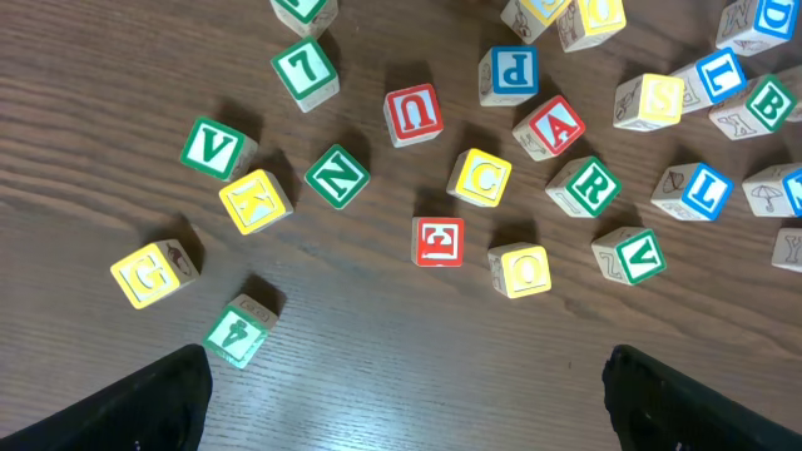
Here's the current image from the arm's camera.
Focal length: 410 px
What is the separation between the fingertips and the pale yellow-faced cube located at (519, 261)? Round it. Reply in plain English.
From the end effector fingertips to the pale yellow-faced cube located at (519, 261) it is 18cm.
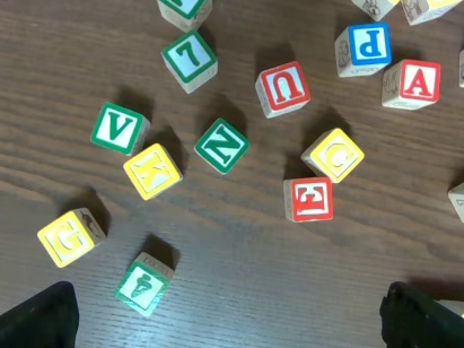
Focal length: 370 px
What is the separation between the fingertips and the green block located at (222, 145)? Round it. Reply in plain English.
From the end effector fingertips to the green block located at (222, 145) it is 17cm.
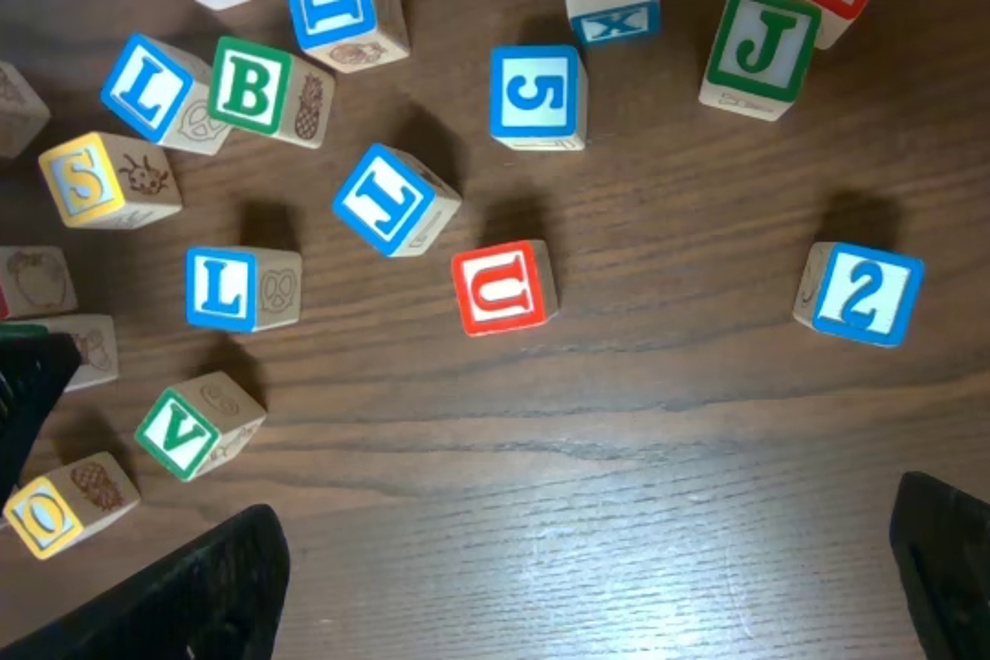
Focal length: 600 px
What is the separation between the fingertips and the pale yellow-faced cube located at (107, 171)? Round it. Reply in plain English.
From the end effector fingertips to the pale yellow-faced cube located at (107, 171) it is 24cm.
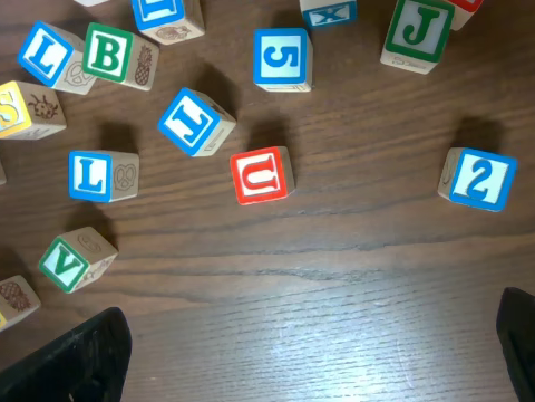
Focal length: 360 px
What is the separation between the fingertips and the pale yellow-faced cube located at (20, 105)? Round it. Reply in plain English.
From the end effector fingertips to the pale yellow-faced cube located at (20, 105) it is 24cm.
